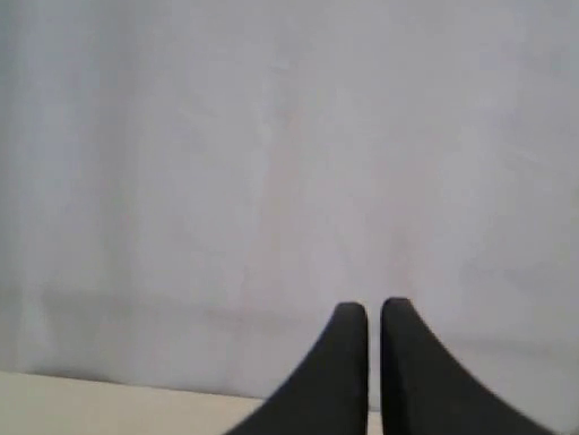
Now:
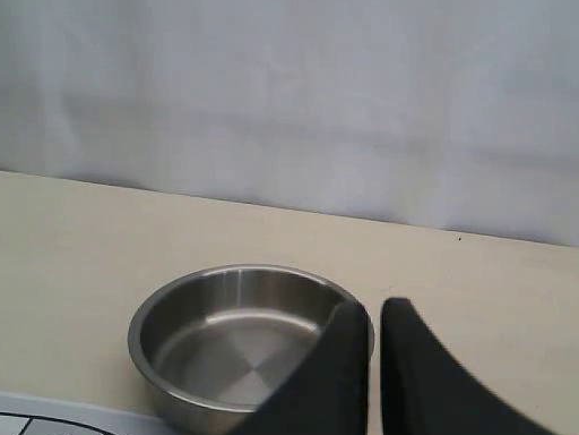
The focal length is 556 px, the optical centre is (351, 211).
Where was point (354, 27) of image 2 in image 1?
[324, 226]
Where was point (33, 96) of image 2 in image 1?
[13, 292]
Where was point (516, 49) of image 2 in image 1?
[470, 244]
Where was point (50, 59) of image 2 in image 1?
[35, 258]
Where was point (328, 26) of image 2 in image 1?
[300, 225]
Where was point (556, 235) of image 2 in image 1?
hidden
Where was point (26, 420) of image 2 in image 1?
out of view
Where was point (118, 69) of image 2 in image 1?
[100, 266]
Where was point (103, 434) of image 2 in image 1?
out of view
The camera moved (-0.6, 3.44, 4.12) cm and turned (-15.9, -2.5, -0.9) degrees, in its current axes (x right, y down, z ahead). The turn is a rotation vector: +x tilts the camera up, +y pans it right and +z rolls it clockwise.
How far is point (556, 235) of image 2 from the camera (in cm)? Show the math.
Match in image 1: hidden, so can't triangulate
Depth ≈ 72.7 cm
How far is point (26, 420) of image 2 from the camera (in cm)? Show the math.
Match in image 1: out of view, so can't triangulate
Depth ≈ 36.8 cm
